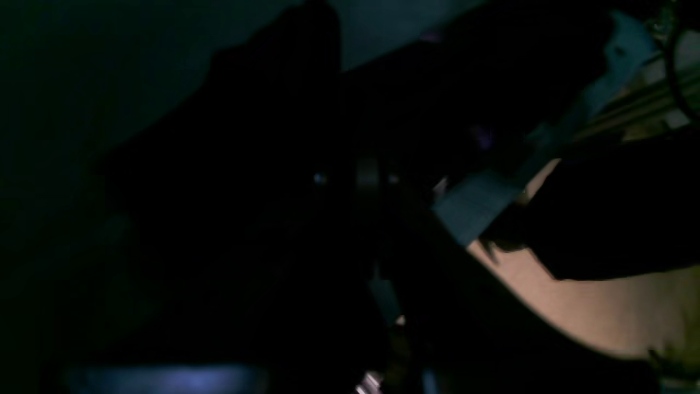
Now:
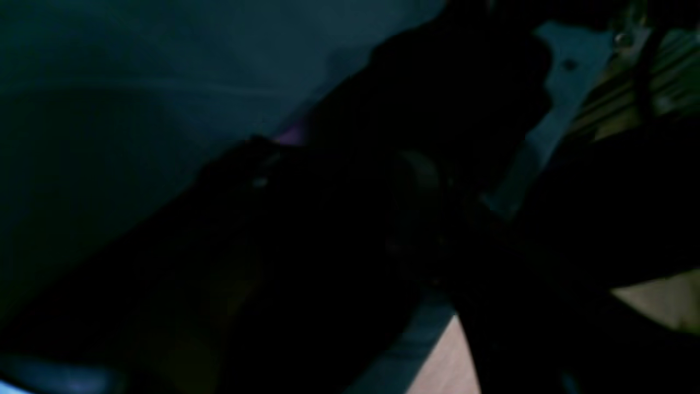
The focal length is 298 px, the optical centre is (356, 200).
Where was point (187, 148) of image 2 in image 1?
[360, 35]
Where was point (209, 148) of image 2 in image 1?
[373, 38]
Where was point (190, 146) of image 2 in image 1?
[362, 34]
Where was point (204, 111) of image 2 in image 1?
[371, 14]
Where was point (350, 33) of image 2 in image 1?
out of view
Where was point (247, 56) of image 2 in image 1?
out of view
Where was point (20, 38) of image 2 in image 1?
out of view
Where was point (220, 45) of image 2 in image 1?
out of view
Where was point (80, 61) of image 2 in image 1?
out of view
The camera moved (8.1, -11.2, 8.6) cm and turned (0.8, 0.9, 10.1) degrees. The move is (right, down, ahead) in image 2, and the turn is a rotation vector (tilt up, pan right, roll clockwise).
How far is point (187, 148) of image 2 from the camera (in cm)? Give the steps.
In image 1: (360, 35)
Lens distortion: small
Corrected for the turn = (360, 35) rotated by (-0.8, -0.9, -10.1) degrees = (327, 43)
Shift in x = 327 − 187 = 140 px
Pixels from centre = 327 − 356 = -29 px
Depth = (focal length × move right − pixels from centre × move ahead) ÷ shift = (298 × 8.1 − (-29) × 8.6) ÷ 140 = (2413.8 − (-249.4)) ÷ 140 = 2663.2 ÷ 140 = 19.0 cm
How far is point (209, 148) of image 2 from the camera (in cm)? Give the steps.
In image 1: (373, 38)
Lens distortion: small
Corrected for the turn = (373, 38) rotated by (-0.8, -0.9, -10.1) degrees = (340, 43)
Shift in x = 340 − 209 = 131 px
Pixels from centre = 340 − 356 = -16 px
Depth = (focal length × move right − pixels from centre × move ahead) ÷ shift = (298 × 8.1 − (-16) × 8.6) ÷ 131 = (2413.8 − (-137.6)) ÷ 131 = 2551.4 ÷ 131 = 19.5 cm
